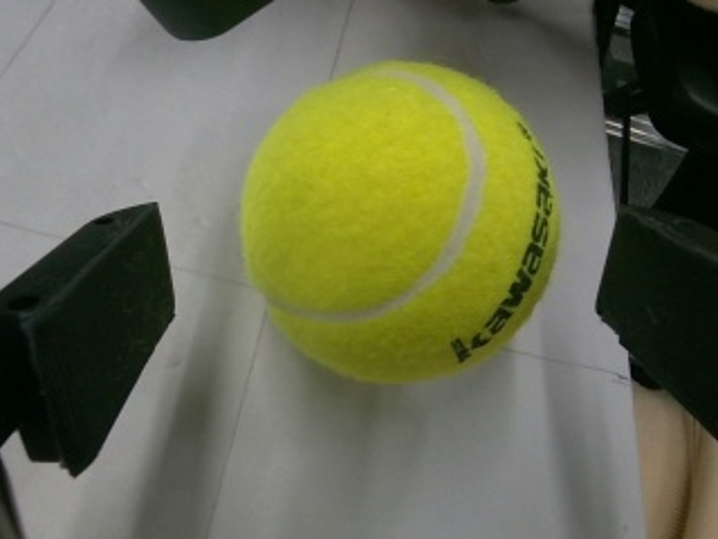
**How far should the jaws open to grab the yellow tennis ball?**
6.0 cm

